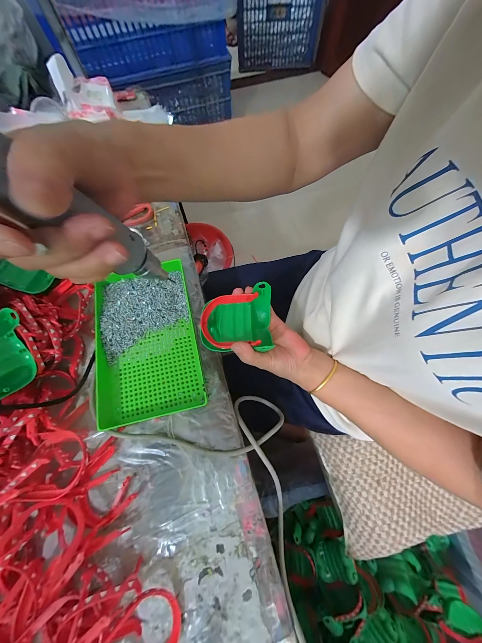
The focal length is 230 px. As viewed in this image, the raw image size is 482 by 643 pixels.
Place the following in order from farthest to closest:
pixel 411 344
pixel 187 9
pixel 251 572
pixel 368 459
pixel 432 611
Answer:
pixel 187 9
pixel 432 611
pixel 368 459
pixel 251 572
pixel 411 344

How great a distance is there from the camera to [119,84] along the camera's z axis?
150.7cm

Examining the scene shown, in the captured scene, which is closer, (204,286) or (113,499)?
(113,499)

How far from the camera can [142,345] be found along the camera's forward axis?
36.8 cm

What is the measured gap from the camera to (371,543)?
422 millimetres

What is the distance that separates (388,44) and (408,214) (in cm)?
13.0

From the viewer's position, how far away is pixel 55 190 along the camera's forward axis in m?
0.099

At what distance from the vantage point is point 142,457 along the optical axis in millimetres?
322

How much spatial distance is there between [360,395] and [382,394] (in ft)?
0.082

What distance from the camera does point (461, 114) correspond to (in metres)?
0.150

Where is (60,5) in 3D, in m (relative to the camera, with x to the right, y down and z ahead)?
(-0.968, -1.691, 1.215)

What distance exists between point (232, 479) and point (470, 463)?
272 mm

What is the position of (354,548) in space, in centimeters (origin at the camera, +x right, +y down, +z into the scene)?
(22.1, 44.0, 44.1)

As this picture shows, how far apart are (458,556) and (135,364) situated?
1.138 m

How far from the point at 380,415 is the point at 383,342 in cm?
12.1

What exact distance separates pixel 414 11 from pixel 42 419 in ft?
1.790

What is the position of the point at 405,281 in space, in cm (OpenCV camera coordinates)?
(14.6, -3.6, 20.2)

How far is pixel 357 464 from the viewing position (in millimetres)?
452

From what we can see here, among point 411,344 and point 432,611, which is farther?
point 432,611

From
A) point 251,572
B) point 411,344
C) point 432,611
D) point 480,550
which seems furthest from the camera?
point 480,550

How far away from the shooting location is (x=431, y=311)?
0.174 meters

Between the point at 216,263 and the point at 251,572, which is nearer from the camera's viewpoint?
the point at 251,572

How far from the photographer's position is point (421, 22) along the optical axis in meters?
0.158
